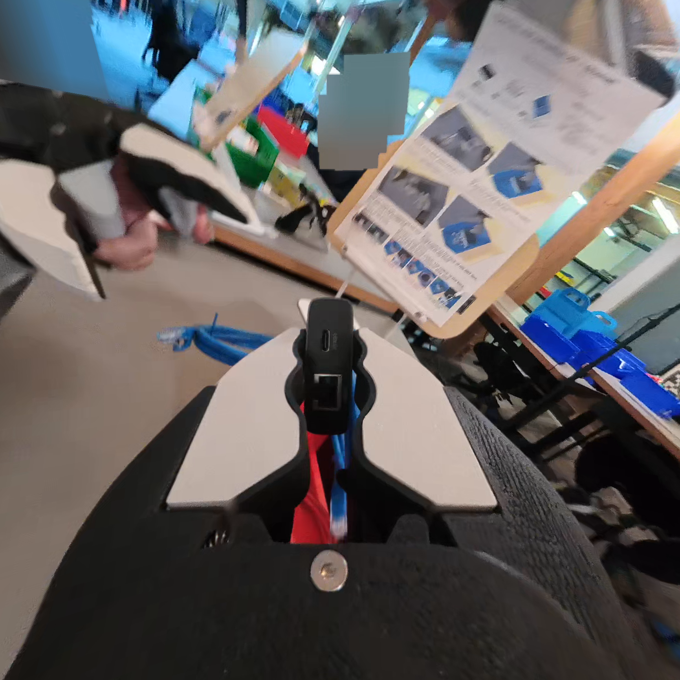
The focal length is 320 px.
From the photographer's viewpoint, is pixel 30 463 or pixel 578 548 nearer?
pixel 578 548

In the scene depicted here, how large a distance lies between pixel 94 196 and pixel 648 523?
6.120ft

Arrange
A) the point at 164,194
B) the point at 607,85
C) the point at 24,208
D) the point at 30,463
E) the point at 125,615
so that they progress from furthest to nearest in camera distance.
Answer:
the point at 607,85 → the point at 30,463 → the point at 164,194 → the point at 24,208 → the point at 125,615

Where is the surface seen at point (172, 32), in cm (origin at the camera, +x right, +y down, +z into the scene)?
(-160.9, -292.8, 310.1)

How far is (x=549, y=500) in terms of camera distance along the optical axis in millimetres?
64

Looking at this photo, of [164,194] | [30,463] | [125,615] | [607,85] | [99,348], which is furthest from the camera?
[607,85]

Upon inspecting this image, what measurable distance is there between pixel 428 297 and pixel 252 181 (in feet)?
2.245

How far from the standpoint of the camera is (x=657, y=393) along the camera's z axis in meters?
1.493

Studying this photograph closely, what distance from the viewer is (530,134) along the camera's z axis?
0.540 m

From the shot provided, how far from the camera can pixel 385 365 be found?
4.07 inches

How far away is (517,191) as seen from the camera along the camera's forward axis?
55.1cm

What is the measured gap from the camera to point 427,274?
0.586 meters

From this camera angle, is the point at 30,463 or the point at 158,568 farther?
the point at 30,463

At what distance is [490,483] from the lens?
6.7 centimetres

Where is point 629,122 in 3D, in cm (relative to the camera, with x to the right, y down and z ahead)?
(41.2, -30.8, 47.6)

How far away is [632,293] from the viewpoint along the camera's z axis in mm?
3210

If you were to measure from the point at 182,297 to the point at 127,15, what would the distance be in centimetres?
655.9

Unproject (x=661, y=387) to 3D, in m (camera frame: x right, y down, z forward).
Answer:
(1.459, 0.225, 1.475)

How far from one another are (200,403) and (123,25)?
686.2 centimetres

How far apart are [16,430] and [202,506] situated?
33.6 cm

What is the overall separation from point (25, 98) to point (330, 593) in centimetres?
28.1

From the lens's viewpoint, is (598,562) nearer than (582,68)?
Yes

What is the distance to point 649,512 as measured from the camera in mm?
1256
